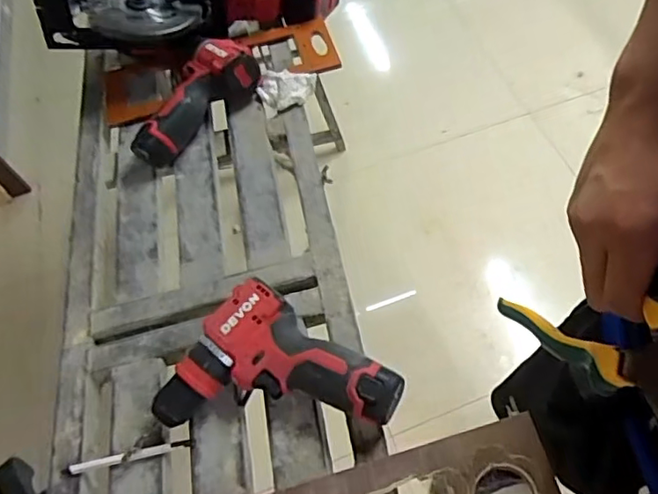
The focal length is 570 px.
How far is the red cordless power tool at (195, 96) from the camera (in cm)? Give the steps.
Edge pixels: (242, 45), (155, 170)
Actual size across the line of sight ≈ 19.8 cm
Apparent size = √((242 − 155)² + (170 − 45)²) = 152 px
Depth = focal length × actual size / apparent size = 570 × 19.8 / 152 = 74.2 cm
